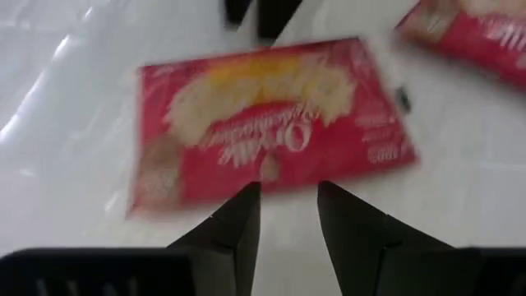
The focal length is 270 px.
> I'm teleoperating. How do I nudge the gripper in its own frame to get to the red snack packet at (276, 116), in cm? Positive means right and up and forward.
[-0.3, 1.9, 6.5]
